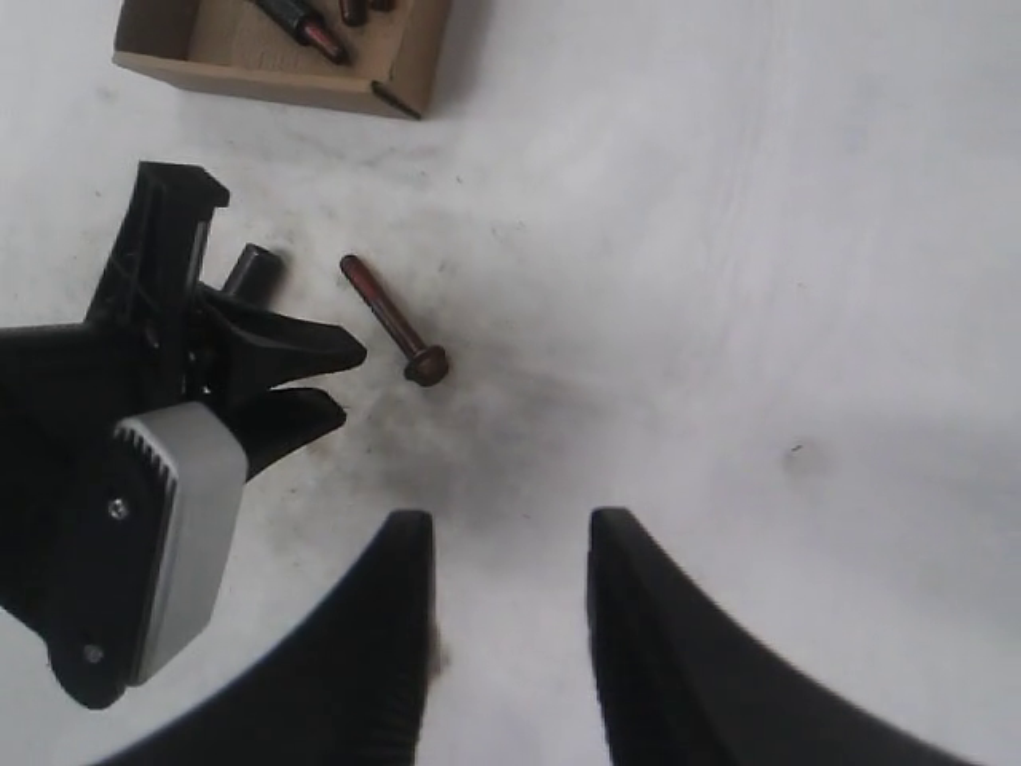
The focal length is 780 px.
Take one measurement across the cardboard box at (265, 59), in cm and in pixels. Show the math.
Physical size: about 15.6 cm
Edges: (114, 59), (436, 59)
Size in pixels = 436 - 114 = 322 px
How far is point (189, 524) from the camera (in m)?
0.178
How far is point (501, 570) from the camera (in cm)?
32.5
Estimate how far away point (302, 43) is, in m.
0.378
